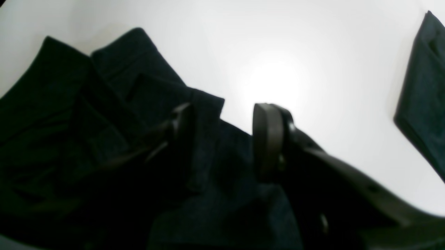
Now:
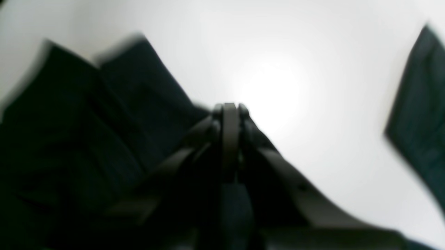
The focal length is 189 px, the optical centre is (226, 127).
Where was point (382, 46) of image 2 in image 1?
[387, 29]
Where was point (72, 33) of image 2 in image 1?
[71, 29]
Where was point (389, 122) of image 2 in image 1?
[398, 107]
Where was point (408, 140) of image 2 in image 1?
[418, 124]
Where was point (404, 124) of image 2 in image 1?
[413, 109]
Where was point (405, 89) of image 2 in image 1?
[413, 72]
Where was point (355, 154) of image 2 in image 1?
[363, 141]
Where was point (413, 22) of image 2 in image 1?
[417, 4]
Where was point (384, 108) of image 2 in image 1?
[392, 93]
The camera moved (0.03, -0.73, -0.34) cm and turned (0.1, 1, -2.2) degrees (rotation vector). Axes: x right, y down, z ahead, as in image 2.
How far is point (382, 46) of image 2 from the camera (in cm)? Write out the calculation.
Same point in image 1: (387, 29)
Lens distortion: small
Corrected for the turn = (387, 29) rotated by (-0.1, -1, 2.2) degrees = (385, 37)
Shift in y = 37 - 46 = -9 px, too small to triangulate
Depth ≈ 19.6 cm
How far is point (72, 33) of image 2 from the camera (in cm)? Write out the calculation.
Same point in image 1: (71, 29)
Lens distortion: small
Corrected for the turn = (71, 29) rotated by (-0.1, -1, 2.2) degrees = (70, 22)
Shift in y = 22 - 33 = -11 px
Pixels from centre = 22 - 127 = -105 px
Depth = (focal length * move down - pixels from centre * move ahead) / shift = (189 * (-0.73) - (-105) * (-0.34)) / (-11) = (-137.97 - 35.7) / (-11) = -173.67 / (-11) = 15.8 cm
